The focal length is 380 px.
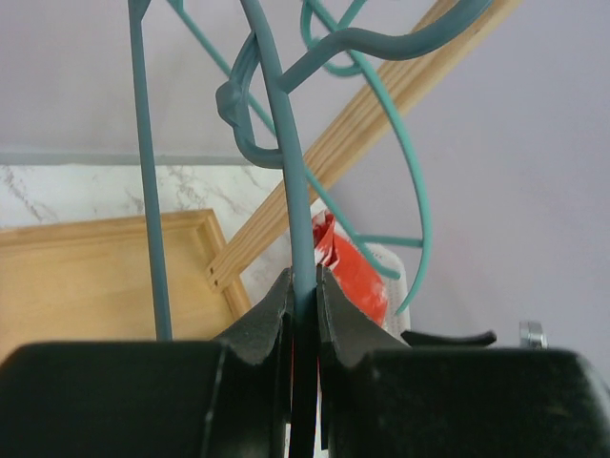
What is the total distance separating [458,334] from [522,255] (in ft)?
0.708

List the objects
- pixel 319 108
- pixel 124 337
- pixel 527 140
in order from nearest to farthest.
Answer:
pixel 124 337 → pixel 527 140 → pixel 319 108

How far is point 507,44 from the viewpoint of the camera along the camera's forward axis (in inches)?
25.63

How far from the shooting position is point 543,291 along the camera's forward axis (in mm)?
650

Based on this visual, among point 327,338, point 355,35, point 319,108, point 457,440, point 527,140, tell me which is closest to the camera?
point 457,440

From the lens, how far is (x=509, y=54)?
25.60 inches

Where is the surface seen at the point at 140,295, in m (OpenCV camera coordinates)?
(-0.261, 0.099, 0.570)

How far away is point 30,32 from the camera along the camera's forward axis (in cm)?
45.4

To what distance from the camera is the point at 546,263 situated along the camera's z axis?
643 mm

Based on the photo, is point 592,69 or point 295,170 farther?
point 592,69

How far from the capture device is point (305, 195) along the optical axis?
0.127m

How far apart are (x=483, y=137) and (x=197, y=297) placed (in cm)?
59.1

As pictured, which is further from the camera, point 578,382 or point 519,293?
point 519,293

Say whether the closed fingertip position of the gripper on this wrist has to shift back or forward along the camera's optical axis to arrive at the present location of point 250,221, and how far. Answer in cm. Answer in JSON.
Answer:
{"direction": "forward", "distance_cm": 38.2}

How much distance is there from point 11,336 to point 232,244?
0.974ft

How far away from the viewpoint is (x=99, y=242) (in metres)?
0.570

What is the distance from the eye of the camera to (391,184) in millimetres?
859

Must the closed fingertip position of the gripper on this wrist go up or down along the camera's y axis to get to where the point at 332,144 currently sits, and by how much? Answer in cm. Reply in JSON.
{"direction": "up", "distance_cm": 11.0}

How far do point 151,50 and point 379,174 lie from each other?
1.764 feet

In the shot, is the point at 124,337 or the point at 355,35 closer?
the point at 355,35

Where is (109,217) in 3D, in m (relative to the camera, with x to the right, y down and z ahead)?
(-0.332, -0.023, 0.612)

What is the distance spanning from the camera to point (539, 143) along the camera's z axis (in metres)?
0.631

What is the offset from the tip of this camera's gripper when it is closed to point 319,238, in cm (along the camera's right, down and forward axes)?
(1.8, -0.6, 49.8)

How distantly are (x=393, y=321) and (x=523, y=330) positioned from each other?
12.96 inches

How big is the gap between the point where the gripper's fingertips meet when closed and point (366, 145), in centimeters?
25.1

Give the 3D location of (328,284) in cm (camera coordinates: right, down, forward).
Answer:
(0.6, 1.9, 13.0)

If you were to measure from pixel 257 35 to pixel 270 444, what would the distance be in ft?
0.477
